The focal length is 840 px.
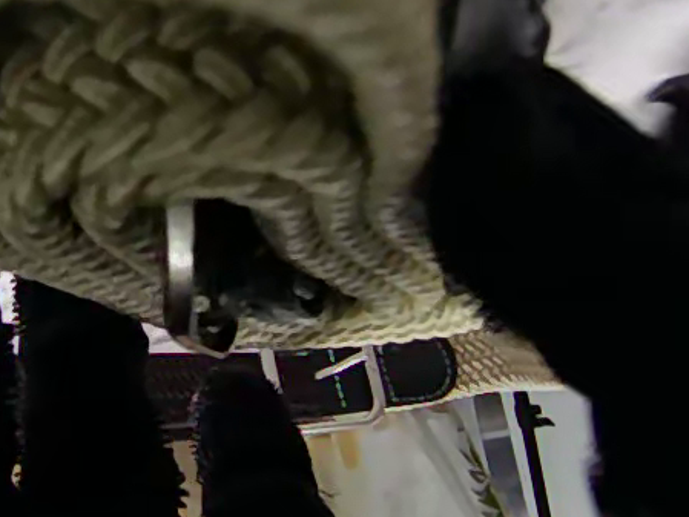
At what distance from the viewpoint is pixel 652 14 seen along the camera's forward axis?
12.9 cm

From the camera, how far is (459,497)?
1.354m

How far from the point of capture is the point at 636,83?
6.10 inches

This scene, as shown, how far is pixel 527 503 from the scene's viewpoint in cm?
142.2
